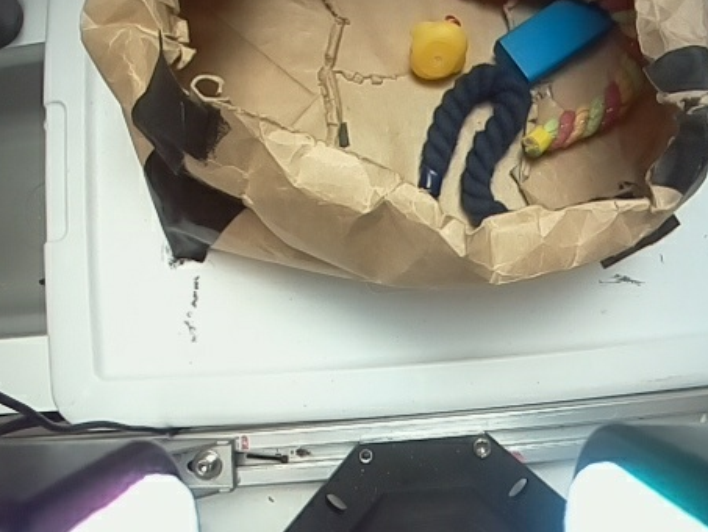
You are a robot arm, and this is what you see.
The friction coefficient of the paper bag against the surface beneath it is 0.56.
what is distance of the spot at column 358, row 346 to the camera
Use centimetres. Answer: 27.2 cm
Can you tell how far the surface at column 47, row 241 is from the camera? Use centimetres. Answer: 29.0 cm
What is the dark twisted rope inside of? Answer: The dark rope is inside the brown paper bag.
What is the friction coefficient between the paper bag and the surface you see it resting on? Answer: The friction coefficient is 0.56.
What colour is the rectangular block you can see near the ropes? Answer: The rectangular block is blue.
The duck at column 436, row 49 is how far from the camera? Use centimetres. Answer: 27.5 cm
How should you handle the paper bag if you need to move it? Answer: Gently, to avoid tearing it.
